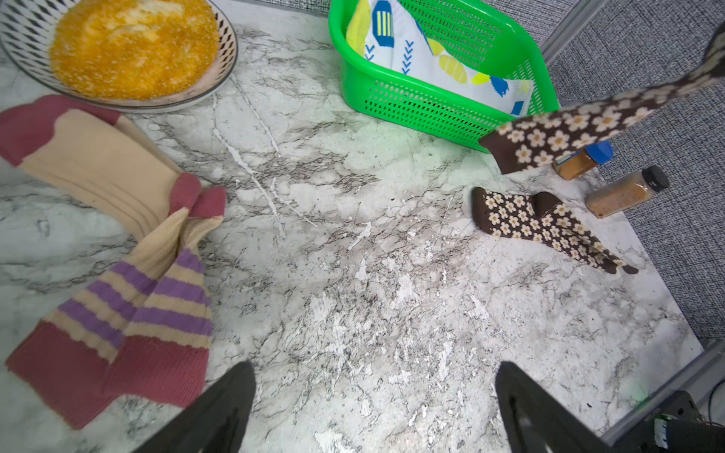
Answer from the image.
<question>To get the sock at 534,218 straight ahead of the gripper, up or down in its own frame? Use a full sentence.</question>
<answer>To aim directly at the sock at 534,218, the end effector must shift, in its own frame, down.</answer>
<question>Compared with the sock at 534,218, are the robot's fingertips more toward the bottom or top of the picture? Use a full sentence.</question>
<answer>The robot's fingertips are closer to the bottom edge than the sock at 534,218.</answer>
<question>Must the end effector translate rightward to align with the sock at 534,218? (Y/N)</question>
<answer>Y.</answer>
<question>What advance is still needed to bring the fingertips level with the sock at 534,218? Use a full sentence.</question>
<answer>Only counting the approach direction, the sock at 534,218 is forward of the fingertip plane by 13.1 in.</answer>
